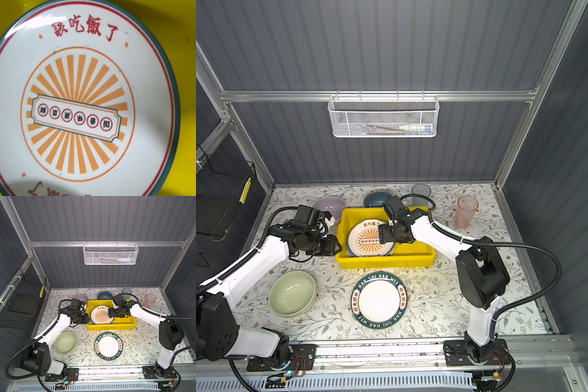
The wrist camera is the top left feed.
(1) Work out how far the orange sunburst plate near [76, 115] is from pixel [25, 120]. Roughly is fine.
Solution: 2 inches
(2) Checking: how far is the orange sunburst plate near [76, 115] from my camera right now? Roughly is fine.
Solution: 7 inches
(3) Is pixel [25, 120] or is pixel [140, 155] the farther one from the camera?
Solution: Pixel [25, 120]
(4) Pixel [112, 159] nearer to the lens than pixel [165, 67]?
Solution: Nope
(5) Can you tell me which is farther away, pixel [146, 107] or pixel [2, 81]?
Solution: Pixel [2, 81]
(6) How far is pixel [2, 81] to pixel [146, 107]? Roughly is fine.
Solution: 6 inches
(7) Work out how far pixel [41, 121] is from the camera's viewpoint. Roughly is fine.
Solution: 8 inches
